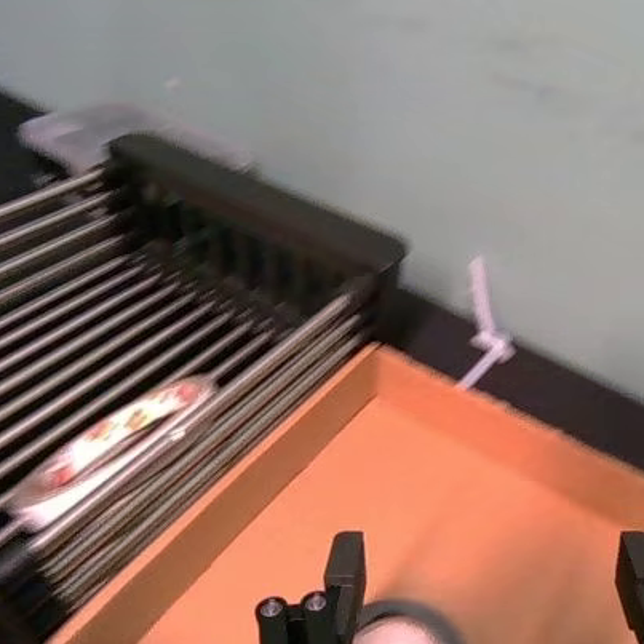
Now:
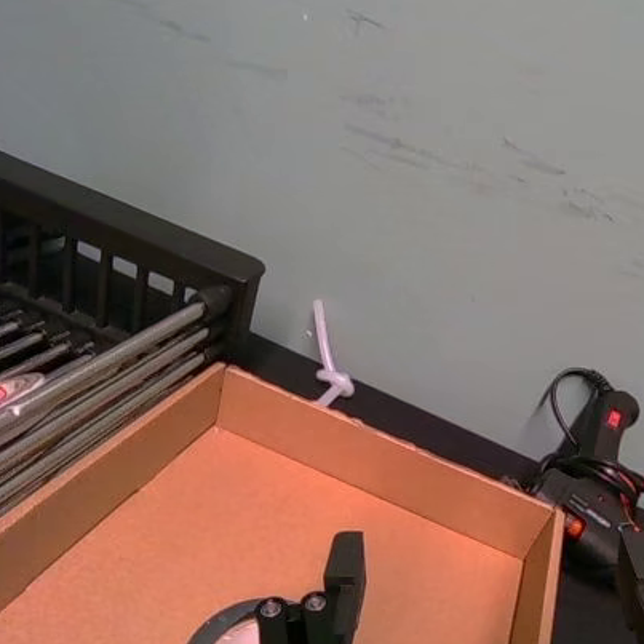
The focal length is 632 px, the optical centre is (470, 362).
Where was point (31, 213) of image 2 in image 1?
[207, 207]
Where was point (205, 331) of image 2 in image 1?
[356, 317]
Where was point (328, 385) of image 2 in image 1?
[483, 353]
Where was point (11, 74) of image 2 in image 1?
[196, 56]
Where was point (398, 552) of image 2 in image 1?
[541, 541]
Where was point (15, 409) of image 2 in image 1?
[179, 432]
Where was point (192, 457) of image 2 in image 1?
[352, 435]
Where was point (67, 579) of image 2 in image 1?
[244, 557]
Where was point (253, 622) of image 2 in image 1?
[385, 624]
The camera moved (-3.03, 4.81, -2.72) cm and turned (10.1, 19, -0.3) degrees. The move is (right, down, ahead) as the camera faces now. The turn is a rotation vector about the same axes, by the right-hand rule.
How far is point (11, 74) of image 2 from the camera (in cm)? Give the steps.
In image 1: (196, 56)
Lens distortion: small
With the camera's turn undone = (196, 56) rotated by (-10.1, -19, 0.3) degrees = (-69, 130)
Parallax in x = -69 − 11 = -80 px
Pixels from centre = -69 − 470 = -539 px
Depth = (focal length × move right − pixels from centre × move ahead) / parallax = (632 × (-3.03) − (-539) × (-2.72)) / (-80) = (-1914.96 − 1466.08) / (-80) = -3381.04 / (-80) = 42.3 cm
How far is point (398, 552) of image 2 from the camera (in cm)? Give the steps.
In image 1: (541, 541)
Lens distortion: small
With the camera's turn undone = (541, 541) rotated by (-10.1, -19, 0.3) degrees = (324, 675)
Parallax in y = 675 − 552 = 123 px
Pixels from centre = 675 − 362 = 313 px
Depth = (focal length × move down − pixels from centre × move ahead) / parallax = (632 × 4.81 − 313 × (-2.72)) / 123 = (3039.92 − (-851.36)) / 123 = 3891.28 / 123 = 31.6 cm
